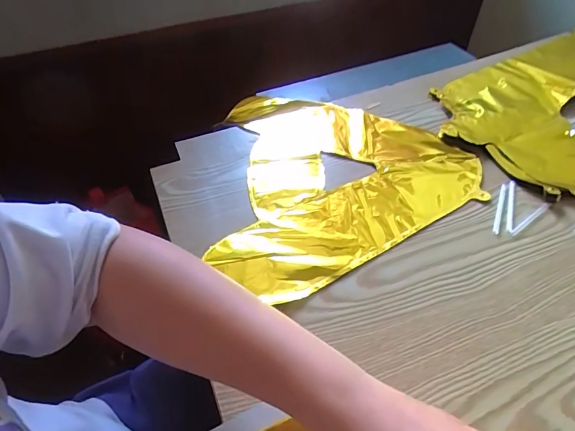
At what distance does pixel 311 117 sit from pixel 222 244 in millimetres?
262

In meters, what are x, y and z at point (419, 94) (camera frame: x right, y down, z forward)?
(0.205, -0.188, 0.622)

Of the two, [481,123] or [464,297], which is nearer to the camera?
[464,297]

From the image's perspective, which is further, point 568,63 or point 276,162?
point 568,63

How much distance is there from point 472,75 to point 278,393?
62.5 centimetres

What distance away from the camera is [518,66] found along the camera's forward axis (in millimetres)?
664

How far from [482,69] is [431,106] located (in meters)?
0.145

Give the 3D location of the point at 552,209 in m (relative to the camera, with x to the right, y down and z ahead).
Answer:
(0.301, -0.006, 0.463)

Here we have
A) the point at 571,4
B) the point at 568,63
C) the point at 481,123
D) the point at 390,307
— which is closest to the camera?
the point at 390,307

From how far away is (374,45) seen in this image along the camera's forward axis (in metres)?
1.185

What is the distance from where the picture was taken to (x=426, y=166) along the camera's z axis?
0.511 metres

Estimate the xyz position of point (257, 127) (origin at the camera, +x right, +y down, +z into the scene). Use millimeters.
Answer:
(-45, -130, 575)

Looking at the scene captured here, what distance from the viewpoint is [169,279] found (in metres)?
0.257

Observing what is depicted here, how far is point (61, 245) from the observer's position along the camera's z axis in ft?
0.758

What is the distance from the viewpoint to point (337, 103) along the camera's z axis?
0.624 m

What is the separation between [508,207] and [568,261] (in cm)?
8.2

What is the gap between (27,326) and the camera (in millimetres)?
225

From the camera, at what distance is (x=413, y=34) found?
1170mm

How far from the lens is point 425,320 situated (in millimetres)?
367

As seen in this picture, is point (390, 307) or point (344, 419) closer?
point (344, 419)

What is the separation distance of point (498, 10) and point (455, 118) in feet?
2.629

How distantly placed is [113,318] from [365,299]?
0.744 feet

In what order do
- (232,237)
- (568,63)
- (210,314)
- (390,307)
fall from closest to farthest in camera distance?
(210,314), (390,307), (232,237), (568,63)
